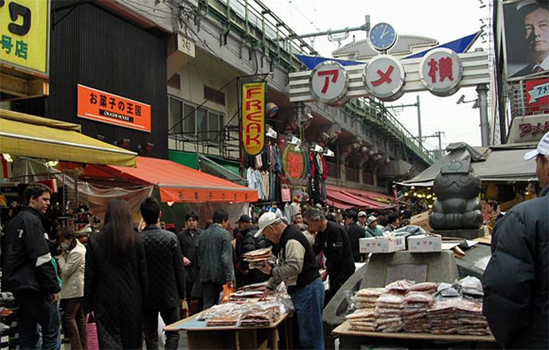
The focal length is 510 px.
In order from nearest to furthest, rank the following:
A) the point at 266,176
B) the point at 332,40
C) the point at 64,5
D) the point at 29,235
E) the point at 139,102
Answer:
the point at 29,235
the point at 64,5
the point at 139,102
the point at 266,176
the point at 332,40

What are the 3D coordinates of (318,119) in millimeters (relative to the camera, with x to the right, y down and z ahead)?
(2275, -2849, 26359)

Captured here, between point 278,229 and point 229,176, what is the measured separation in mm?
9089

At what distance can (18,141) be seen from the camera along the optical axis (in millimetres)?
6758

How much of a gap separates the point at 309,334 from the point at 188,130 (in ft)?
39.2

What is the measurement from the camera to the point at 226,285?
8195 millimetres

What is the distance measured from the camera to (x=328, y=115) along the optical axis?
2627 centimetres

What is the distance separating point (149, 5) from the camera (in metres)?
13.4

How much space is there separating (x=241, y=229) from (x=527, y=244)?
24.4ft

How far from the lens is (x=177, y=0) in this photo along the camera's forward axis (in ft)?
47.4

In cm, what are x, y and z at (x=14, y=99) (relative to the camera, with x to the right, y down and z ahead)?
(-474, -137, 934)

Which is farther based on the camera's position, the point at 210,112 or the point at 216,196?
the point at 210,112

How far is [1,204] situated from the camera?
756 centimetres

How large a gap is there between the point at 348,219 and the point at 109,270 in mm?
7064

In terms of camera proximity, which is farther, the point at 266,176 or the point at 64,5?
the point at 266,176

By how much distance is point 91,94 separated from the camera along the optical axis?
1150 cm

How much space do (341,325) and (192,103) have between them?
13.0m

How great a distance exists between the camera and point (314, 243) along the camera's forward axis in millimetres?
8031

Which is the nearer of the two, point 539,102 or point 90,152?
point 90,152

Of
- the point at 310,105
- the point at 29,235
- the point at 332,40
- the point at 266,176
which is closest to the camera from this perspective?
the point at 29,235

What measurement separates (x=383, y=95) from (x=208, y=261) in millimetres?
12677

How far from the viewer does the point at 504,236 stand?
294 centimetres

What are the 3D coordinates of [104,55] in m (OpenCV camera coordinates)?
(-4.01, -2.83, 12.09)
